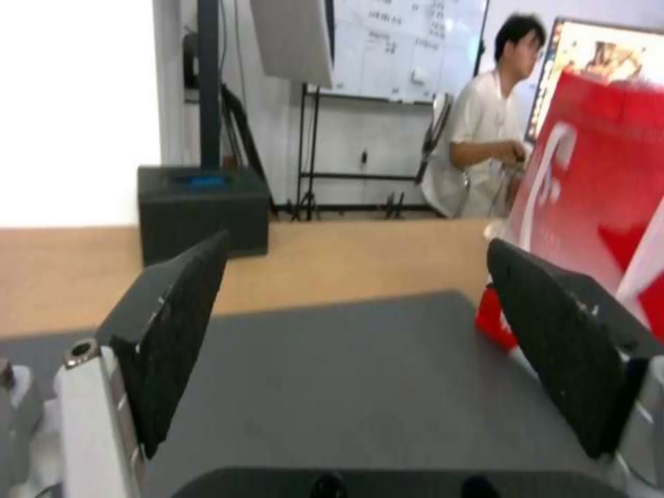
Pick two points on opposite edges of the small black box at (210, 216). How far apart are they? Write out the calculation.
True size ≈ 19.3 cm
Opposite edges: (139, 216), (268, 216)
Size in the image = 268 − 139 = 129 px
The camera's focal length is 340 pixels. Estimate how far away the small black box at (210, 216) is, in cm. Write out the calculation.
Depth = focal length × true size ÷ size in the image = 340 × 19.3 ÷ 129 = 50.9 cm
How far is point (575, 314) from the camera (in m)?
0.088
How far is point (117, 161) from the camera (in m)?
0.598
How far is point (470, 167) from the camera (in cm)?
196.5
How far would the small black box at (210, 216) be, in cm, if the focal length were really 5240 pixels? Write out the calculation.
Depth = focal length × true size ÷ size in the image = 5240 × 19.3 ÷ 129 = 784.0 cm
